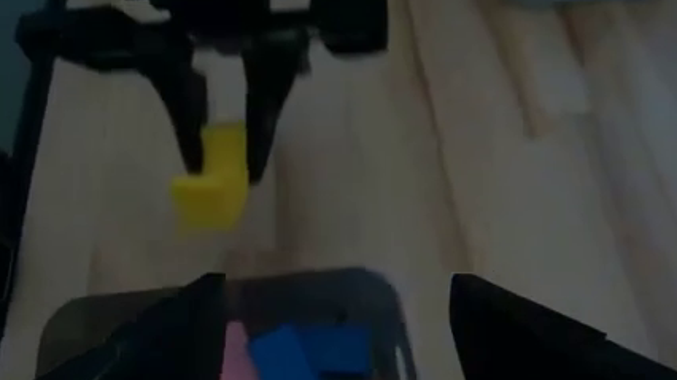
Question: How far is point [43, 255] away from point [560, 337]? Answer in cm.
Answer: 38.4

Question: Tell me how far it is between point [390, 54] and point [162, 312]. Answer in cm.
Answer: 42.5

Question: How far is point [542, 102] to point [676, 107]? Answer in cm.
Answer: 11.1

